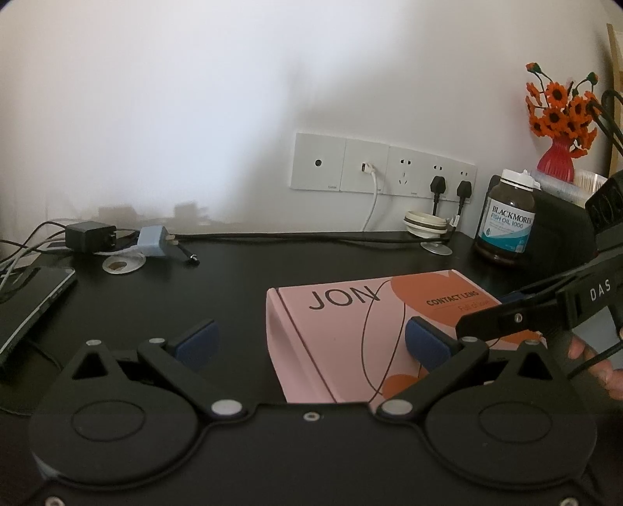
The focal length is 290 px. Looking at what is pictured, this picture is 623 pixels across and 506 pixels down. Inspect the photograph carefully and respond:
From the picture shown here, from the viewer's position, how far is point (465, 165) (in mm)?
548

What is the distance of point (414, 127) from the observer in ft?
1.573

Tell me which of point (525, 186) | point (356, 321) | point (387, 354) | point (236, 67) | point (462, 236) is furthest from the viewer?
point (462, 236)

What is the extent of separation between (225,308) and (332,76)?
1.240 ft

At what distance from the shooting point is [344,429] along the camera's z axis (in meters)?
0.052

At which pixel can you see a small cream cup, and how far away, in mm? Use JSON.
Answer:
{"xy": [426, 226], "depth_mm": 487}

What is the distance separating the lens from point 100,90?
0.942 ft

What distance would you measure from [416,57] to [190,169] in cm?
44.3

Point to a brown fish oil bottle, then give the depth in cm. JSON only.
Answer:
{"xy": [506, 222], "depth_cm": 41.0}

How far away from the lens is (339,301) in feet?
0.597

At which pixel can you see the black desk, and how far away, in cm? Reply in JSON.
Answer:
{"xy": [234, 288], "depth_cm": 29.1}

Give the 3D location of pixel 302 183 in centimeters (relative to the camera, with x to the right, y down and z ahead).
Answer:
(-1.5, -11.2, 45.0)

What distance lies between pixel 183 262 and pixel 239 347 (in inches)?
6.32

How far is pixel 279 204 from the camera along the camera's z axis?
45.4 cm

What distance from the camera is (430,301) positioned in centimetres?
19.3

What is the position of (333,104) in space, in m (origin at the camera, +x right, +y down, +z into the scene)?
(0.033, -0.239, 0.419)

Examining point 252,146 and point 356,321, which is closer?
point 356,321

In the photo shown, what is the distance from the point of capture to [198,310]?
9.76 inches

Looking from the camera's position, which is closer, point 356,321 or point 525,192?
point 356,321

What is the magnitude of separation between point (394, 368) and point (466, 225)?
22.96 inches
